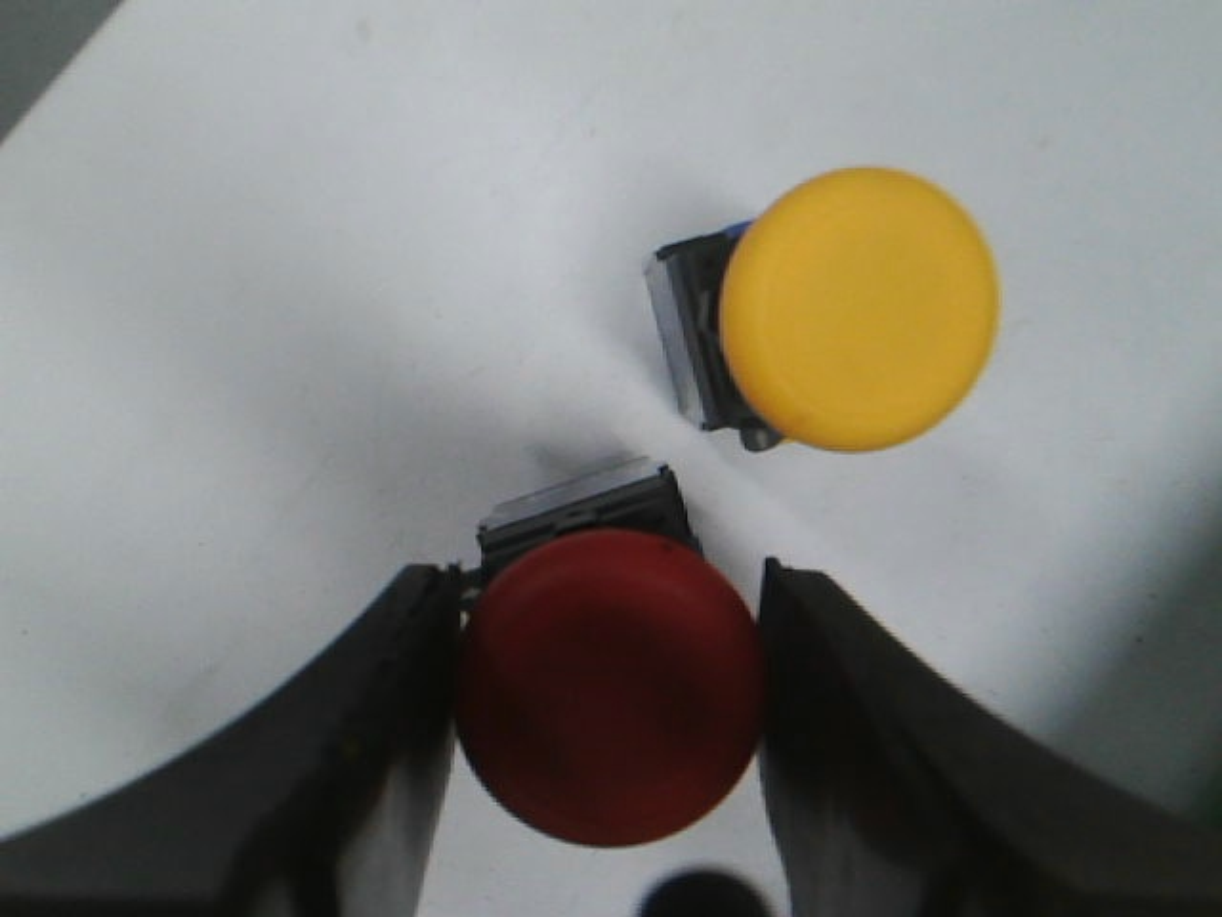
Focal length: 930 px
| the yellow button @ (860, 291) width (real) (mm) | 38 |
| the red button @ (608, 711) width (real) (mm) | 37 |
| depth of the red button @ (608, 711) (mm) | 111 |
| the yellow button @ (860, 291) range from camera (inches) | 5 |
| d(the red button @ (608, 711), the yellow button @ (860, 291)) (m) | 0.06 |
